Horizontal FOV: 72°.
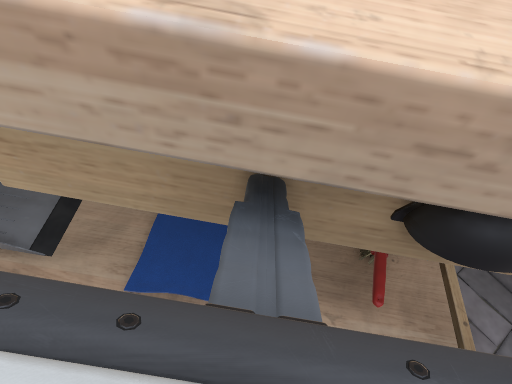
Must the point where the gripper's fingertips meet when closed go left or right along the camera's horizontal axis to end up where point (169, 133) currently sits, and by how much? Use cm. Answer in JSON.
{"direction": "left", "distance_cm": 3.2}

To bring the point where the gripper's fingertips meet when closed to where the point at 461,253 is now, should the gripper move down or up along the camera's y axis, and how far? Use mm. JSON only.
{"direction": "down", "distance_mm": 33}

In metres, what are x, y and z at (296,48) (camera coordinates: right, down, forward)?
(0.010, -0.034, 0.084)

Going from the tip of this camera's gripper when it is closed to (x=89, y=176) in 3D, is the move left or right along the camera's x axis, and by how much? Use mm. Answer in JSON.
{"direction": "left", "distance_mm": 112}

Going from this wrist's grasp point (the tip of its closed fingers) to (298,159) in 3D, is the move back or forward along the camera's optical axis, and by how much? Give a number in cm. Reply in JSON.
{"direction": "back", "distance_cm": 9.6}

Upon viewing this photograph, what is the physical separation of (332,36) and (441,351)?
0.252 feet

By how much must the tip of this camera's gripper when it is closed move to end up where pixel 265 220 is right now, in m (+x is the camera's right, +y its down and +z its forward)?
(-0.001, 0.010, -0.060)

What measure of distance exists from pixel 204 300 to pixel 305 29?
2.149 ft

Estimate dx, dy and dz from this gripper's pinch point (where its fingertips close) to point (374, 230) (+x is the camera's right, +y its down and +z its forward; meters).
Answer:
(0.074, 0.024, 0.025)

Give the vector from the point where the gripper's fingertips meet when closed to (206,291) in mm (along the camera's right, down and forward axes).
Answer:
(-102, 194, 482)

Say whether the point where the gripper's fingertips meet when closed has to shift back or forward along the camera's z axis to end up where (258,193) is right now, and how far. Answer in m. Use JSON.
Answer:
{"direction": "back", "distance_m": 0.035}

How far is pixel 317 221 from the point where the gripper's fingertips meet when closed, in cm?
4.8

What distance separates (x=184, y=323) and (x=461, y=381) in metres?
0.056

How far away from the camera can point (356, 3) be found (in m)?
0.100

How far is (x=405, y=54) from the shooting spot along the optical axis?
0.085m

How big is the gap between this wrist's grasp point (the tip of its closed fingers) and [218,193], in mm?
32

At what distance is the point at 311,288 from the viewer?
108 mm

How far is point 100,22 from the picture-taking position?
8.4 centimetres

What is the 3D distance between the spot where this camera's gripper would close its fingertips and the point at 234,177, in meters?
0.020

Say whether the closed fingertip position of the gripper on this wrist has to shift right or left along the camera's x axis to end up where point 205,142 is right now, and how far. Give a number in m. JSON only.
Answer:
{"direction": "left", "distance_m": 0.021}
